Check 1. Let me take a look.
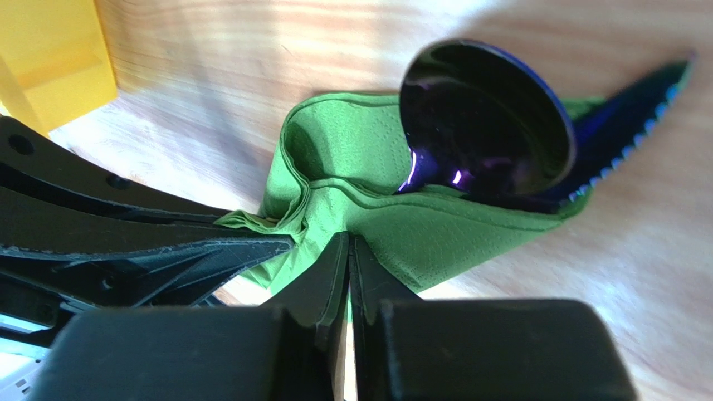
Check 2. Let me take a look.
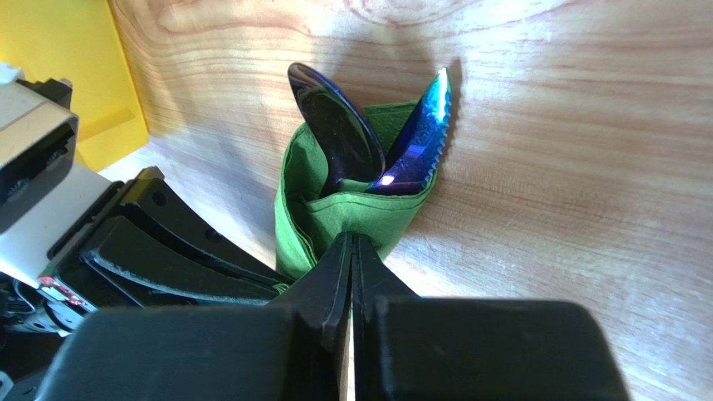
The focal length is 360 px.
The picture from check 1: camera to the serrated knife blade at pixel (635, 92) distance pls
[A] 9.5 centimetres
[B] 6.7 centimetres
[B]

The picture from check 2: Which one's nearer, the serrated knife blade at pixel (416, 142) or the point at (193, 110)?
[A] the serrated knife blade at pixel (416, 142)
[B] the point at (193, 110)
[A]

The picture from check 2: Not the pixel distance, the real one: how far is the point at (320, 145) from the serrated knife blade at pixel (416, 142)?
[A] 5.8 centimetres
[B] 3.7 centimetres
[B]

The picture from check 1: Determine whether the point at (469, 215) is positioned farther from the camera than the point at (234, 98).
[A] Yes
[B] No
[B]

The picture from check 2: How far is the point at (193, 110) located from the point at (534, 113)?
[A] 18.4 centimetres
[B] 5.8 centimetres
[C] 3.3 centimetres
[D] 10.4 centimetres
[A]

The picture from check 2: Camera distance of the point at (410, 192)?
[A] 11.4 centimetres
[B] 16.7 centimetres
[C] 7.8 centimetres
[A]

